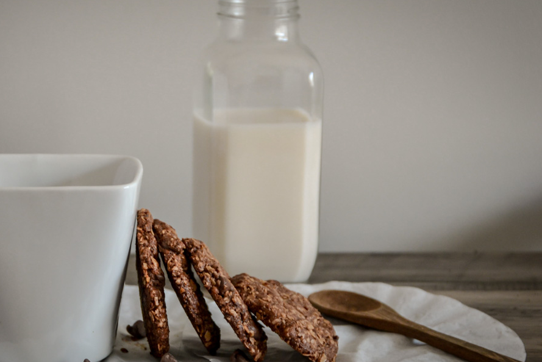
- How far does the camera sit from the wooden spoon?
A) 4.5 inches
B) 40.5 inches
C) 19.5 inches
D) 9.4 inches
- C) 19.5 inches
- Tell which is farther away: the chocolate oatmeal cookie at (150, 285) or the point at (301, 58).
A) the chocolate oatmeal cookie at (150, 285)
B) the point at (301, 58)
- B) the point at (301, 58)
- How far away from the viewer does the point at (506, 179) sit?
A) 16.3 inches
B) 26.4 inches
- B) 26.4 inches
- I'm trying to figure out if the glass milk bottle or the white ceramic mug at (33, 253) is closer to the camera. Which?
A) the glass milk bottle
B) the white ceramic mug
- B) the white ceramic mug
- If I'm looking through this camera, how far away is the point at (345, 133)?
A) 25.8 inches
B) 93.5 inches
C) 49.1 inches
- A) 25.8 inches
- distance from camera to the point at (429, 26)?
A) 25.1 inches
B) 12.3 inches
C) 51.2 inches
D) 104.3 inches
- A) 25.1 inches
